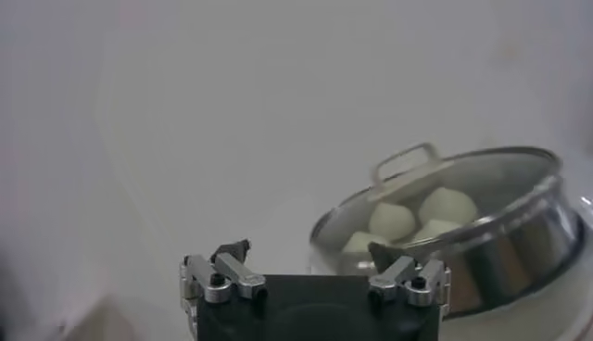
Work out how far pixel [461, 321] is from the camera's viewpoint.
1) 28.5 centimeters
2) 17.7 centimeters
1)
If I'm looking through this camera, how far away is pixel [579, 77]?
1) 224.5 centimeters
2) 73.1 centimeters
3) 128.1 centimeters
2)
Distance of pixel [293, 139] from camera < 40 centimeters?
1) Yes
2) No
2)
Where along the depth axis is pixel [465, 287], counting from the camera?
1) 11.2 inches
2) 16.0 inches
1)
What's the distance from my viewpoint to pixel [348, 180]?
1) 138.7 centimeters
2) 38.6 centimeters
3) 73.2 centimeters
3)
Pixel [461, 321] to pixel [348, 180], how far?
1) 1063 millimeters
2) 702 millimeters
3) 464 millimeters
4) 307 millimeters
3)
